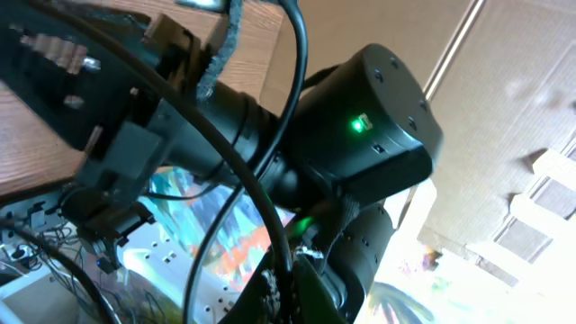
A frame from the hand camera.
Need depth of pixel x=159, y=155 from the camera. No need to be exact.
About 0.12 m.

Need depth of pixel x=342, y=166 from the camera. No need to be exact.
About 0.16 m.

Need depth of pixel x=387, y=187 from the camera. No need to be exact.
About 0.16 m.

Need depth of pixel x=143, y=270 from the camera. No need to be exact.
About 0.38 m.

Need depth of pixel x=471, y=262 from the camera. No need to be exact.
About 0.77 m.

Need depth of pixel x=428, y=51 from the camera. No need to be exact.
About 0.68 m.

